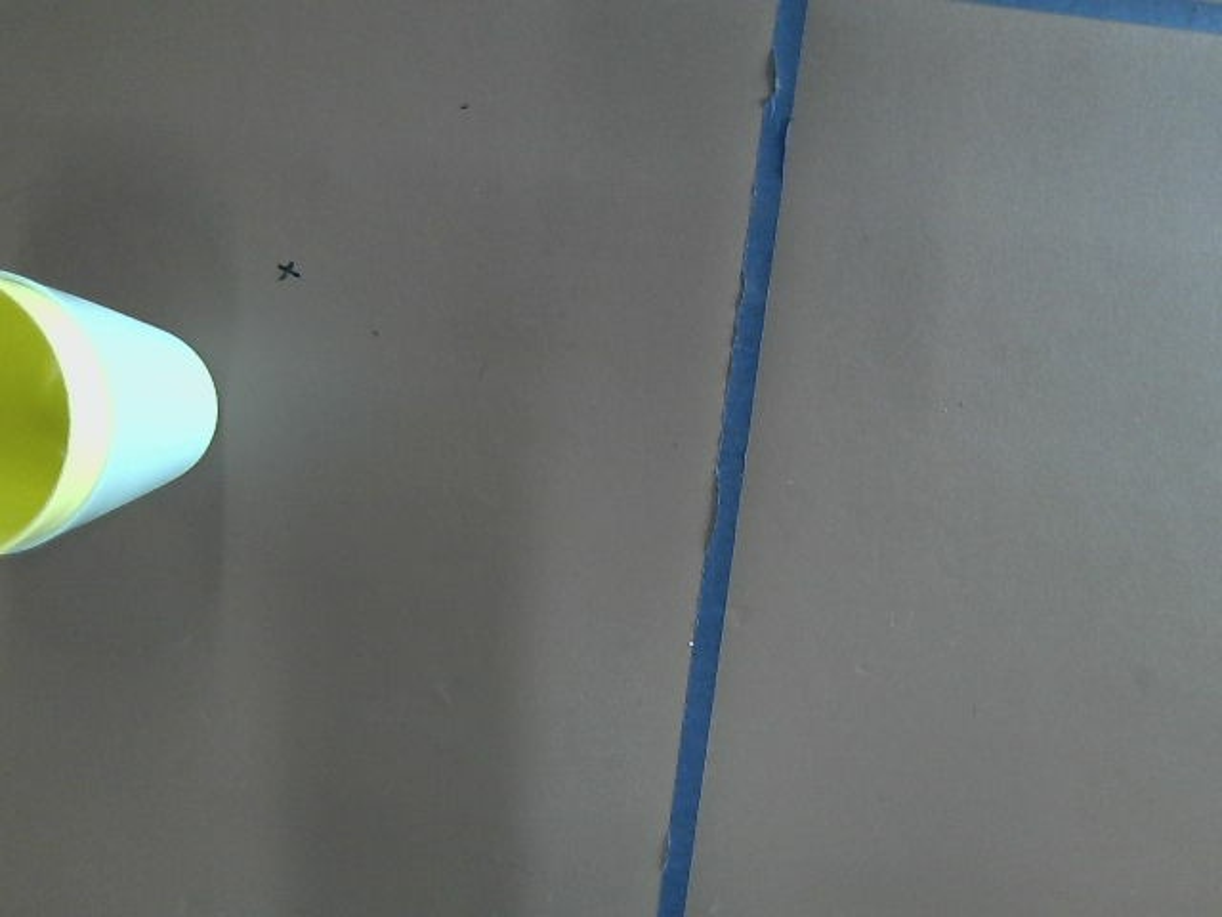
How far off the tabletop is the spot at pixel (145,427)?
about 6.4 centimetres

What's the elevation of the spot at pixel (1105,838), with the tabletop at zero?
about 0.0 centimetres

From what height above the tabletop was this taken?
about 31.5 centimetres

